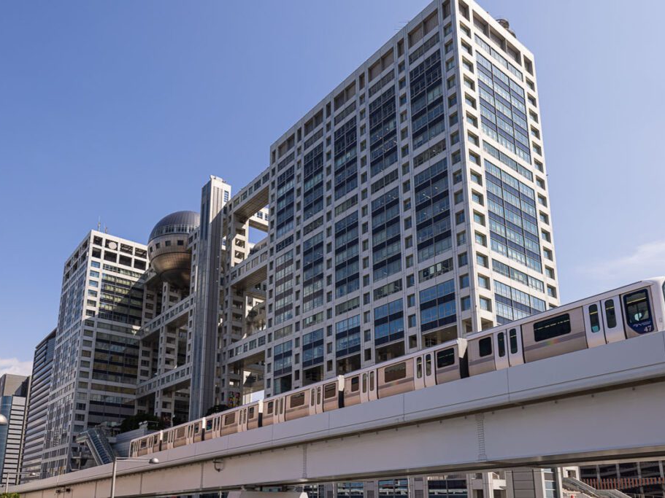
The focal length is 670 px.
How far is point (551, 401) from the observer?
26880 millimetres

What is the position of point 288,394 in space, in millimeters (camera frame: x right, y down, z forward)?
(-2728, 9047, 41979)

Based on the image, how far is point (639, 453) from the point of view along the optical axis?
1001 inches

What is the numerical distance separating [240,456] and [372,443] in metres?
13.9

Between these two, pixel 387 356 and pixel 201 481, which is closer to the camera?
pixel 201 481

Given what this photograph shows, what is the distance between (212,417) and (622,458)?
31.7 meters

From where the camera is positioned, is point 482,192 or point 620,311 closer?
point 620,311

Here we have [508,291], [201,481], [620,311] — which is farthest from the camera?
[508,291]

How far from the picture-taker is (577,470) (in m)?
76.7

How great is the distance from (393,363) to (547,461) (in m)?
9.36

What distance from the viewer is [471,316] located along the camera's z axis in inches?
2713

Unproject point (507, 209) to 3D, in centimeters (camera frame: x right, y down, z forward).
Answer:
(2043, -460, 7925)

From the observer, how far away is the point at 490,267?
72537mm

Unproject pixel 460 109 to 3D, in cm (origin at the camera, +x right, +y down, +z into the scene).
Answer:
(1450, -1591, 7698)

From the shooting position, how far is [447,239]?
243 ft

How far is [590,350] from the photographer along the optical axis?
24.8 m

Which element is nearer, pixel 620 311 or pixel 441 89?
pixel 620 311

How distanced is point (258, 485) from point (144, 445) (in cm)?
2136

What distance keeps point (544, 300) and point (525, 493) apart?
81.7ft

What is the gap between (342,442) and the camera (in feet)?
121

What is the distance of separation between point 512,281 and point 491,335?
46571 millimetres

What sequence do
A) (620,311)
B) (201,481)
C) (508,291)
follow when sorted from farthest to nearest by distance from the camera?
(508,291) → (201,481) → (620,311)

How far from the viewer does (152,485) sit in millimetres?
56071
